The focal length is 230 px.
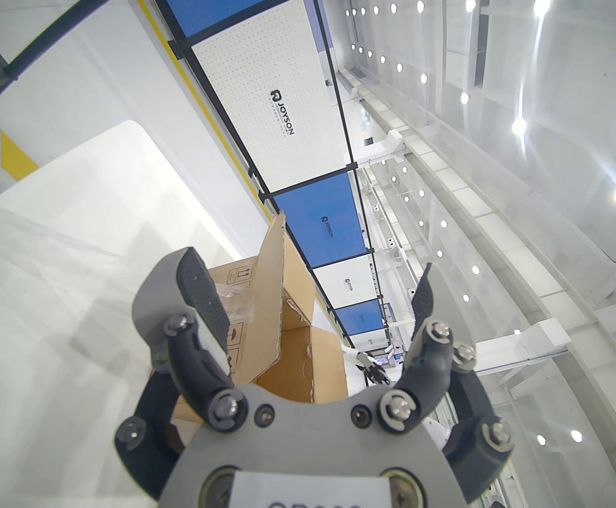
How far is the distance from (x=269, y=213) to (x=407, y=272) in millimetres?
5094

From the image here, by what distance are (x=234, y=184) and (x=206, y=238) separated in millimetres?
1750

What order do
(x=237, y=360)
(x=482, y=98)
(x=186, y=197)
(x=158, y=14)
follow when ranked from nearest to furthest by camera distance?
(x=237, y=360), (x=186, y=197), (x=158, y=14), (x=482, y=98)

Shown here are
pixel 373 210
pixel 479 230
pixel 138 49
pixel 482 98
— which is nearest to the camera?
pixel 138 49

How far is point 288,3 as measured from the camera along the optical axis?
5.175ft

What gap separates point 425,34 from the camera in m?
4.827

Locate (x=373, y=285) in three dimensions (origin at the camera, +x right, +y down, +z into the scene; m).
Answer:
(1.046, 0.534, 3.926)

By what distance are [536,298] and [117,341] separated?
5.571 m

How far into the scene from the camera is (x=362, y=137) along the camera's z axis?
6.883 m

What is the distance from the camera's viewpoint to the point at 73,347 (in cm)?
25.2

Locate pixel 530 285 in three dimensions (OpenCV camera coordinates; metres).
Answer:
(3.905, 0.573, 3.908)

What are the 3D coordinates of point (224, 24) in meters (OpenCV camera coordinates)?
(-0.682, -1.779, 1.656)

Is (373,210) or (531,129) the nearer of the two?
(531,129)

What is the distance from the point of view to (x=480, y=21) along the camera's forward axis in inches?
137.51

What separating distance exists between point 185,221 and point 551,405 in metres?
6.451

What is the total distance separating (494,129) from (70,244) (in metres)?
6.028

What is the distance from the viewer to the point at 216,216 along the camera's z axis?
5.615 feet

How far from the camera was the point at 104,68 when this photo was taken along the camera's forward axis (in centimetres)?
106.2

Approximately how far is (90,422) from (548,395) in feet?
20.886

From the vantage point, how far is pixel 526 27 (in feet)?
9.315

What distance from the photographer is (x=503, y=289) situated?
4.562 m

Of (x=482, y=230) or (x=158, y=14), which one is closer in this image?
(x=158, y=14)
